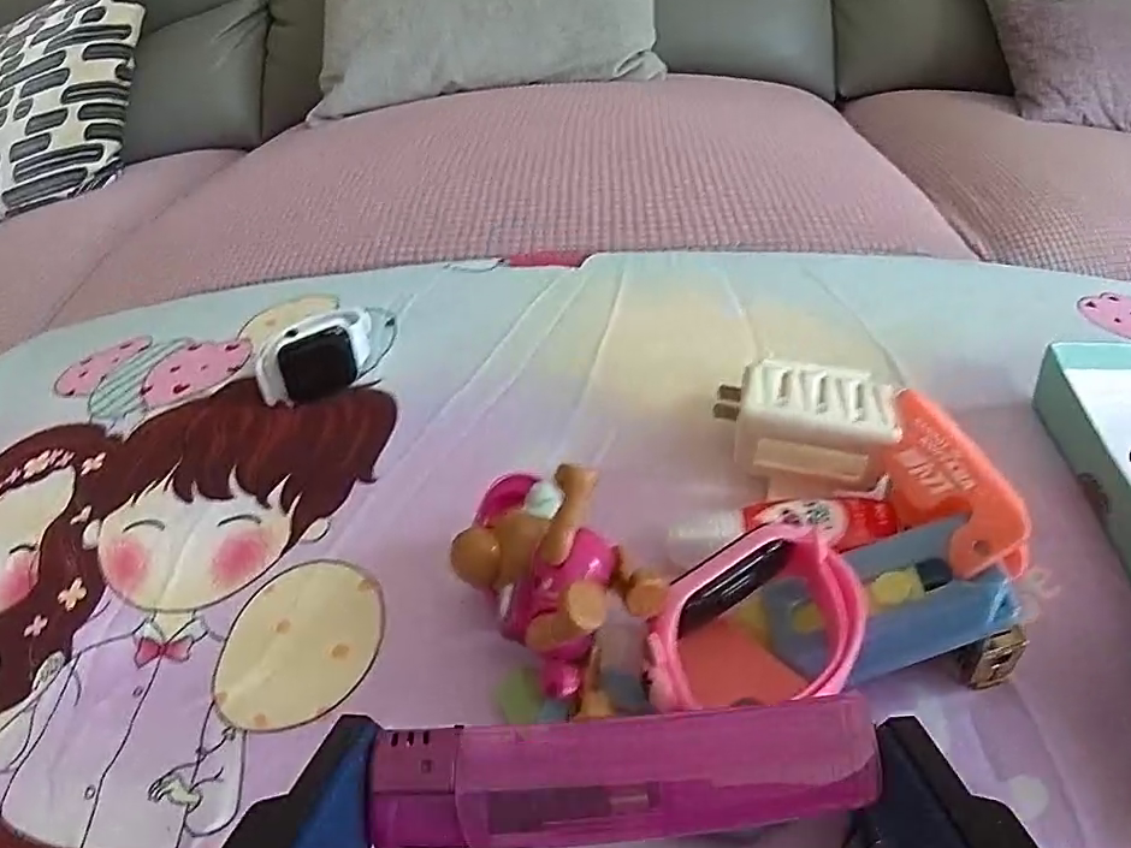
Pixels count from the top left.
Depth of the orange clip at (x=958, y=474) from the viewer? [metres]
0.200 metres.
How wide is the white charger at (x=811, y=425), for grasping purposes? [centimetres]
5.2 centimetres.
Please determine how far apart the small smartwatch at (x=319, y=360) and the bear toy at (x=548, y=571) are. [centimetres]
18.4 centimetres.
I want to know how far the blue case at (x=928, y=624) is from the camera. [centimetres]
18.5 centimetres.
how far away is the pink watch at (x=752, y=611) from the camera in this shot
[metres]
0.208 metres.
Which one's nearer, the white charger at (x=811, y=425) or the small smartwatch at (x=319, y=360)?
The white charger.
